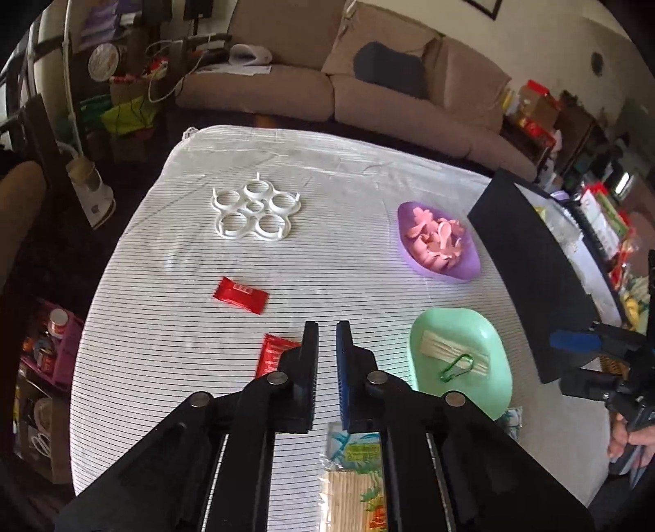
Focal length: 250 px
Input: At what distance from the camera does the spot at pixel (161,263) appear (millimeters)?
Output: 222 mm, roughly.
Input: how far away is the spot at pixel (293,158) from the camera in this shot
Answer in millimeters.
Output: Depth: 375 mm.
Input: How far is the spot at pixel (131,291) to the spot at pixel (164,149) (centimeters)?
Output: Just about 100.6 cm.
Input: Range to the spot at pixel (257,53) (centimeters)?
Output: Looks like 80.8 cm.
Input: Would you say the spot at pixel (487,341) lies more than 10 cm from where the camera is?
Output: yes
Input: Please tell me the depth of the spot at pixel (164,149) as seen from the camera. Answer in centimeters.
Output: 87.1 cm or so.
